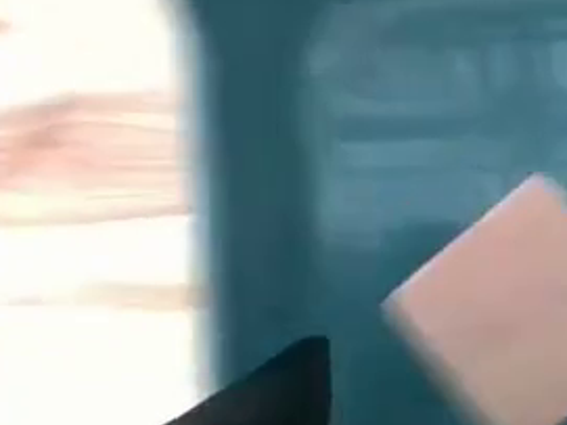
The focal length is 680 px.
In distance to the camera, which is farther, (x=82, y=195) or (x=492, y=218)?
(x=82, y=195)

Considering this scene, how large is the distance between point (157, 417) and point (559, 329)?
0.352 ft

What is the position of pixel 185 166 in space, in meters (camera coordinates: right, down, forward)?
(-0.022, -0.011, 0.171)

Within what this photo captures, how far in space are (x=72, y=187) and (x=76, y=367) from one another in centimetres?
4.3

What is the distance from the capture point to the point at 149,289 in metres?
0.170

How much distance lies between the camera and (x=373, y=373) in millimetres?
154

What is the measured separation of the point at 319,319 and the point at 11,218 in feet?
0.256

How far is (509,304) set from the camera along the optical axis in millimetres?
91

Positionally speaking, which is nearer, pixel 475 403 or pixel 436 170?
pixel 475 403

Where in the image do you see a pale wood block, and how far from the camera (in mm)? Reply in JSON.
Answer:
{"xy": [522, 308], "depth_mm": 90}

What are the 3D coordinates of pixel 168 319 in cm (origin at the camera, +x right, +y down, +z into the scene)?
(-2.6, 2.5, 16.8)

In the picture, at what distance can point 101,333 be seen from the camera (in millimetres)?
171

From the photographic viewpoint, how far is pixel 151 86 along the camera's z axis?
174 millimetres

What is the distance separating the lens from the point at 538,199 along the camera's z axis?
0.092 metres

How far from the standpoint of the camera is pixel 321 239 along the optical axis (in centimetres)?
16.0

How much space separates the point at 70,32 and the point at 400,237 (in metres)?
0.094

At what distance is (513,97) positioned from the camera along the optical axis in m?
0.154

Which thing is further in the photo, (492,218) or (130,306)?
(130,306)
